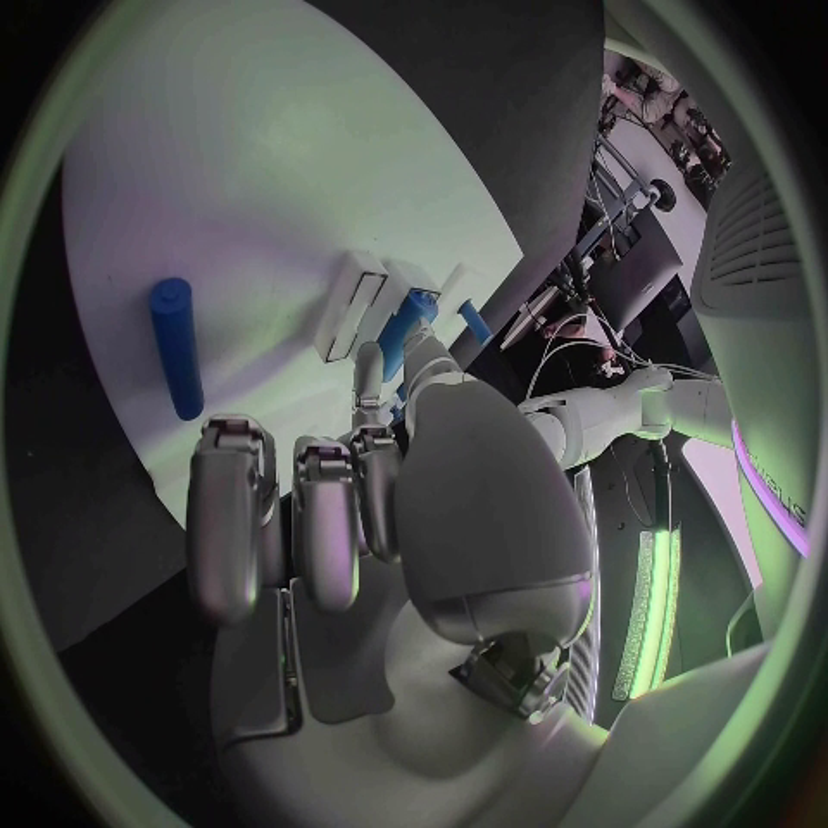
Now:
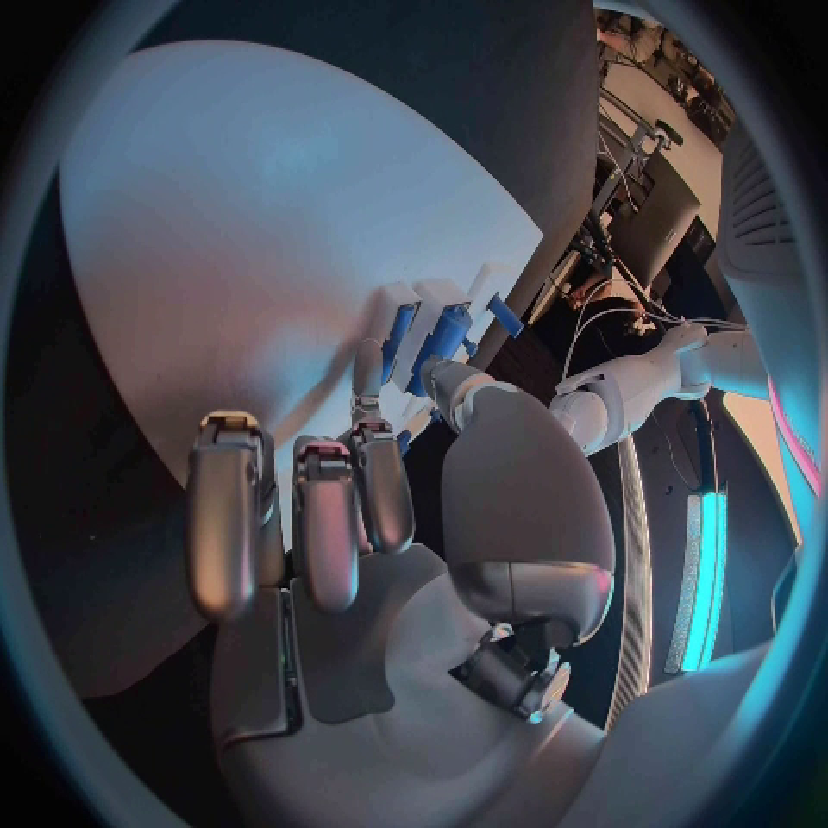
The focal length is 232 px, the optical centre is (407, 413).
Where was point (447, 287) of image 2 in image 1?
[418, 272]
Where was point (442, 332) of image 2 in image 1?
[407, 314]
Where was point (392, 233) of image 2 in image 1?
[368, 201]
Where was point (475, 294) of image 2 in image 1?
[447, 290]
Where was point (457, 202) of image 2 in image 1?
[438, 190]
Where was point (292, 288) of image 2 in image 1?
[260, 227]
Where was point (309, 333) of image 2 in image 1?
[271, 280]
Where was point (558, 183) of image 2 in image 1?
[544, 208]
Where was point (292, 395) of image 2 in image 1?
[246, 344]
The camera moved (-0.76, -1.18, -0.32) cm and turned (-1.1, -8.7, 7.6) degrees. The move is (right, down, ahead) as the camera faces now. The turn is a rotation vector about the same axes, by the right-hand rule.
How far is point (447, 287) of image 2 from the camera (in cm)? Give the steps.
In image 1: (418, 272)
Lens distortion: too large to triangulate
Depth by eye ≈ 13.9 cm
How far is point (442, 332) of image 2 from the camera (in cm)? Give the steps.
In image 1: (407, 314)
Lens distortion: too large to triangulate
Depth by eye ≈ 13.5 cm
